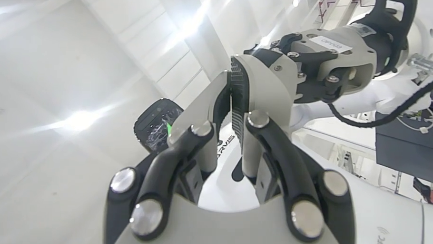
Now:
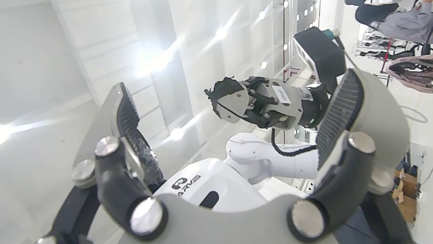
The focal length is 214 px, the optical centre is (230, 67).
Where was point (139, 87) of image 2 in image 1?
[178, 57]
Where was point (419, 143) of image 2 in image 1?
out of view
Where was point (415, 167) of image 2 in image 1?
out of view
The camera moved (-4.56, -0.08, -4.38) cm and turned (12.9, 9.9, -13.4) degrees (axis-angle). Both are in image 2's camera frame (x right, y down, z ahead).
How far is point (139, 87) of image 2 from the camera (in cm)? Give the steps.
Same point in image 1: (178, 57)
Lens distortion: small
Corrected for the turn = (178, 57) rotated by (-12.9, -9.9, 13.4) degrees = (135, 89)
Parallax in x = 135 - 139 = -4 px, too small to triangulate
Estimated depth ≈ 487.1 cm
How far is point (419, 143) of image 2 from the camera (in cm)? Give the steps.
Same point in image 1: out of view, so can't triangulate
Estimated depth ≈ 367.0 cm
